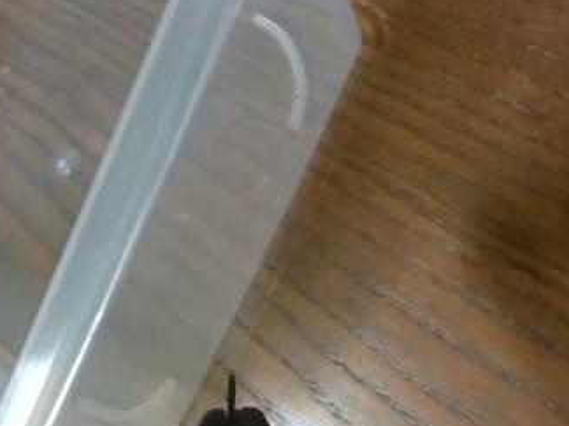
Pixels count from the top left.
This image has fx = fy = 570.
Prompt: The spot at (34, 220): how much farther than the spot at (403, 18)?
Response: Just about 41 millimeters.

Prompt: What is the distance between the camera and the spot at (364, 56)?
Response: About 173 millimeters from the camera.

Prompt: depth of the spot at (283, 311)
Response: Its depth is about 174 millimeters.

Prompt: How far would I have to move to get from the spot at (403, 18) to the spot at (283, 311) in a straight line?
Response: That's roughly 92 millimeters.

